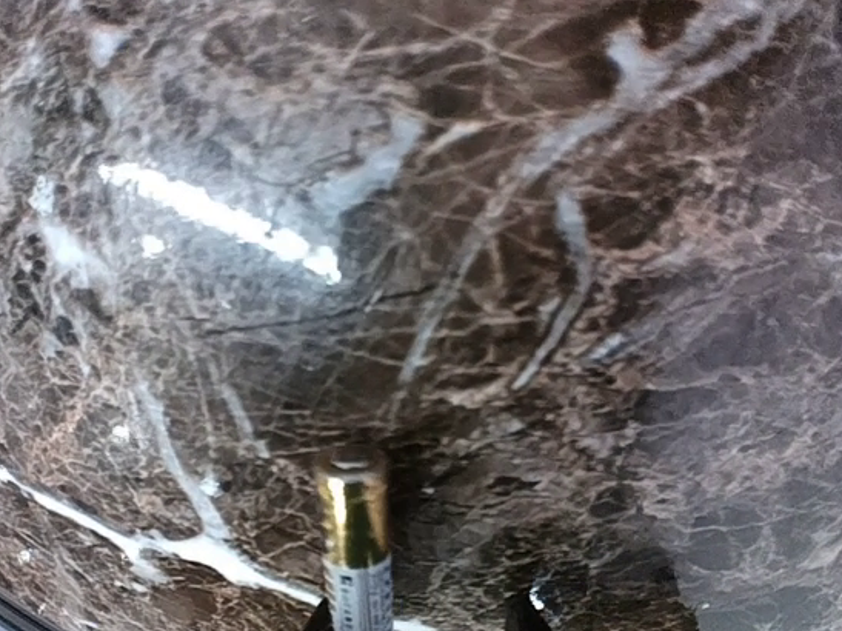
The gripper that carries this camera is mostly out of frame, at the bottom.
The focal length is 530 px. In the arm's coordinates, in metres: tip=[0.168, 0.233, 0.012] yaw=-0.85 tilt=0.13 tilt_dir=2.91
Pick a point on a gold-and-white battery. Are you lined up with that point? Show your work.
Gold-and-white battery: pixel (353, 477)
Going straight down, the gripper lands at: (426, 606)
Offset right in the image ≈ -0.010 m
Offset up in the image ≈ 0.040 m
Image right, in the arm's axes = (cos(yaw), sin(yaw)) = (cos(-0.85), sin(-0.85)) = (0.660, -0.751)
Image up, in the arm's axes = (-sin(yaw), cos(yaw)) = (0.751, 0.660)
Move = offset right × image right + offset up × image up = -0.010 × (0.660, -0.751) + 0.040 × (0.751, 0.660) = (0.023, 0.034) m
Goal = tip + move = (0.168, 0.233) + (0.023, 0.034) = (0.191, 0.267) m
Distance to move = √(0.023² + 0.034²) = 0.041 m
Lined up (within 0.02 m)? 0.041 ≥ 0.02, so no
